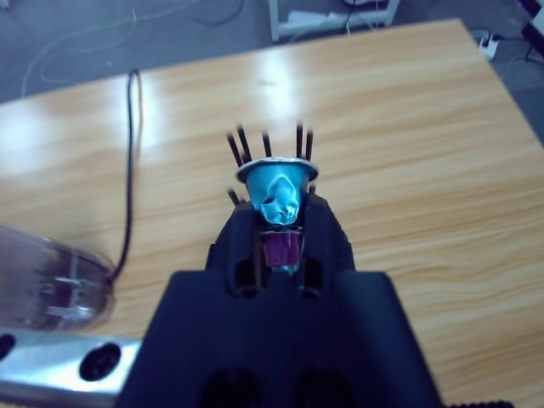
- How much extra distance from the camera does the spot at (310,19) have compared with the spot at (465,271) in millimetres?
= 1255
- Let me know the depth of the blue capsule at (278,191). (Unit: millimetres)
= 106
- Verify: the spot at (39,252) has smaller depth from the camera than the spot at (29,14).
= yes
